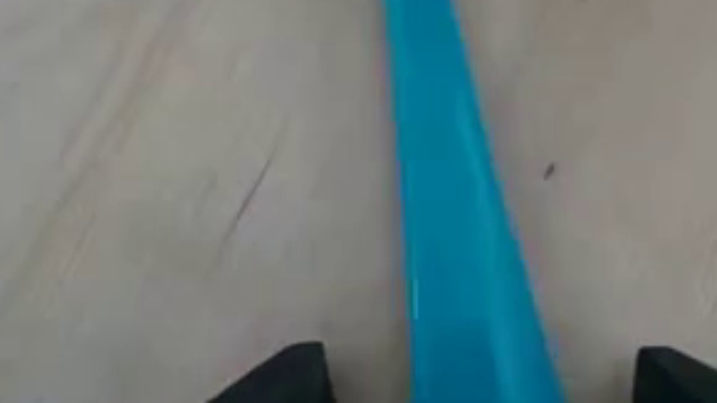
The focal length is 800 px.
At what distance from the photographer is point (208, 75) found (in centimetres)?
11.3

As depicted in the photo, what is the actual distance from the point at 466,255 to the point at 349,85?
29 millimetres

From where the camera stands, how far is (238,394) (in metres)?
0.087

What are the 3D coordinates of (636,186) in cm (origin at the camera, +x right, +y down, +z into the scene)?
(3.8, -0.2, 10.7)

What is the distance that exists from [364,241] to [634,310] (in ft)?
0.120

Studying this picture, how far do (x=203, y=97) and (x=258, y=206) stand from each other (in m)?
0.017

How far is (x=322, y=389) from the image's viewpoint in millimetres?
99

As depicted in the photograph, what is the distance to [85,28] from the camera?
11.6 centimetres

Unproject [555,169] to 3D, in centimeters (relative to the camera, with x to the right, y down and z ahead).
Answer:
(2.7, -0.4, 10.8)

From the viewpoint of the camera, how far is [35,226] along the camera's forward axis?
0.109m

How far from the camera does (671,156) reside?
108 mm

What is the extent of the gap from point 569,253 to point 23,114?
0.249 feet

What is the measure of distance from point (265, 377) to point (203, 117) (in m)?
0.039

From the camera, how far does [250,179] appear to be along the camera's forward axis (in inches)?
4.31

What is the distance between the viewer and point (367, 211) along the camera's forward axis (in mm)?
108

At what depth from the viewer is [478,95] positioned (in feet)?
0.364

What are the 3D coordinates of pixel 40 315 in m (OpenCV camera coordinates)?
(-0.041, 0.015, 0.106)
